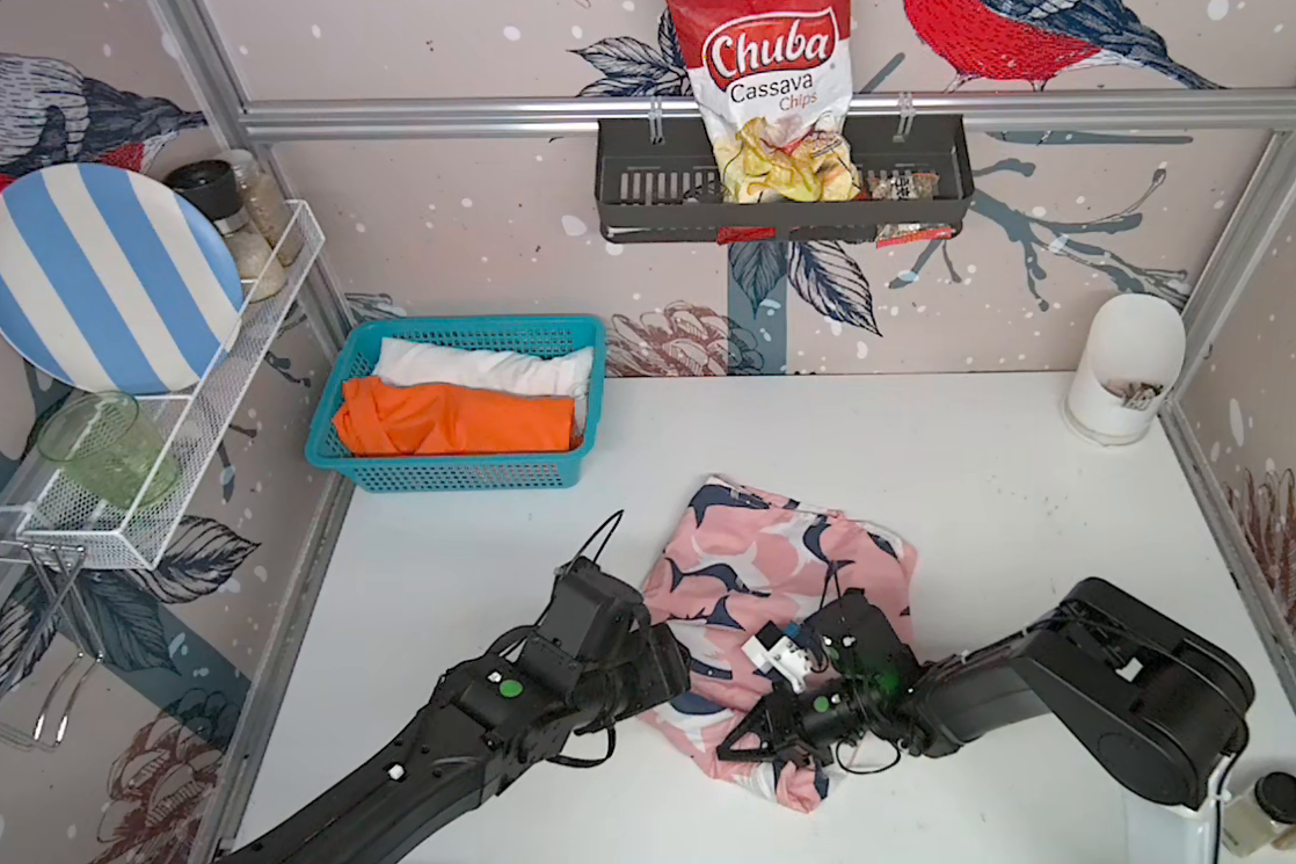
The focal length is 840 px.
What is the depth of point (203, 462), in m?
0.734
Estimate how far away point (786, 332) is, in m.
1.238
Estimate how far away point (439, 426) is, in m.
1.082
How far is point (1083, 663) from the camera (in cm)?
54.4
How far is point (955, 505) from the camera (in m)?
1.090
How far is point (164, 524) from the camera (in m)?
0.691
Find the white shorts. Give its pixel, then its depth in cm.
(567, 377), 113.9 cm
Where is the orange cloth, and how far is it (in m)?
(372, 415), 1.081 m
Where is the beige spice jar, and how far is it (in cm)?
(264, 203), 86.5 cm
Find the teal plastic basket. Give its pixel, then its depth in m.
(482, 403), 1.118 m
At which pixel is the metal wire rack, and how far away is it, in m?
(12, 646), 0.682 m
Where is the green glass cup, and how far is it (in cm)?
(102, 438), 72.0 cm
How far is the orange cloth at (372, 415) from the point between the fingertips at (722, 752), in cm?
61.0
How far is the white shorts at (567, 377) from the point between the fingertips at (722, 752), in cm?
53.2
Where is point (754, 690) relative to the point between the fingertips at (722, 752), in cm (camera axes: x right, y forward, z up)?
3.4, 4.4, 5.1
